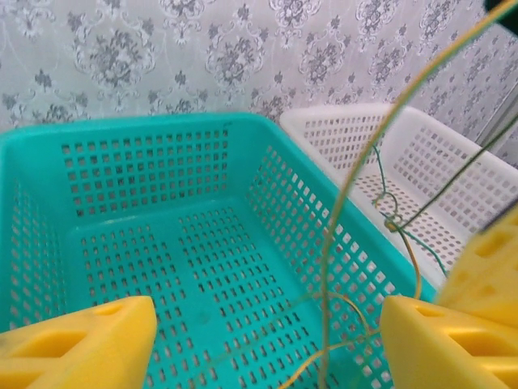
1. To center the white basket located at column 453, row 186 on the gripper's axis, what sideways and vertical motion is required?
Go 0.266 meters to the right and 0.111 meters down.
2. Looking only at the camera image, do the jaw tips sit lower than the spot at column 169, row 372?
No.
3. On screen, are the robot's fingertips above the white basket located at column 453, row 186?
No.
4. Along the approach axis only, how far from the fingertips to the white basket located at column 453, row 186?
Close to 0.343 meters.
